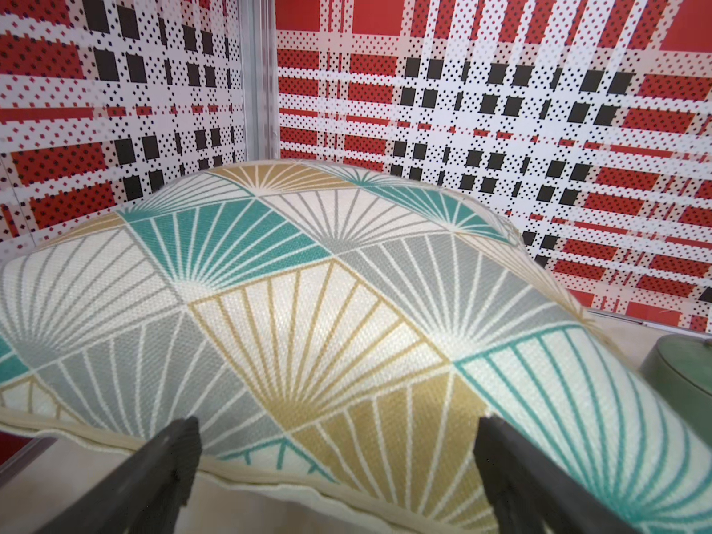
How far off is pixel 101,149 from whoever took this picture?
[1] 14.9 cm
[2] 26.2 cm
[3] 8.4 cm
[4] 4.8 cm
[2] 26.2 cm
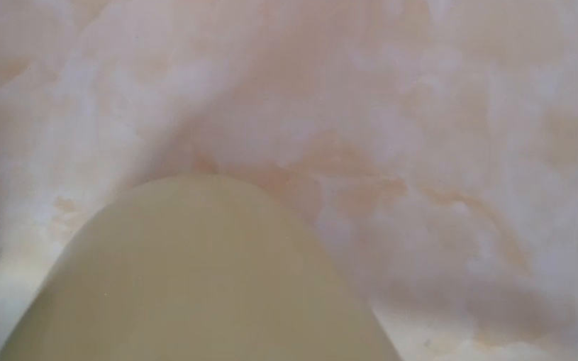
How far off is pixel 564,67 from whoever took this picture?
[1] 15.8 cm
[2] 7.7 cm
[1] 15.8 cm
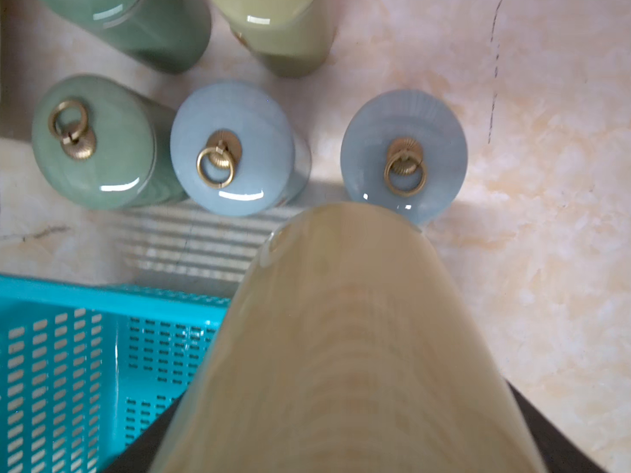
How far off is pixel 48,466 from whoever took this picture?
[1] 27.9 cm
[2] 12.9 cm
[1] 27.9 cm
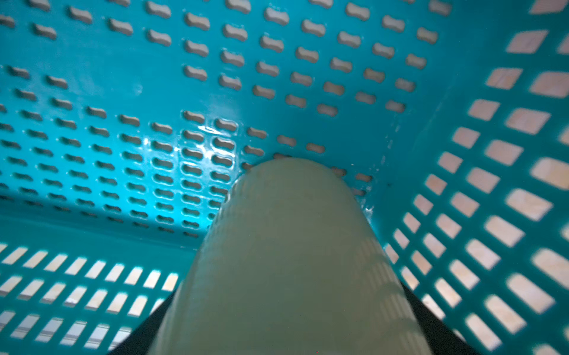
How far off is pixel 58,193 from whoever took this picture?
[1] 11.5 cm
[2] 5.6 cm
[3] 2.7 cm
[1] 11.5 cm
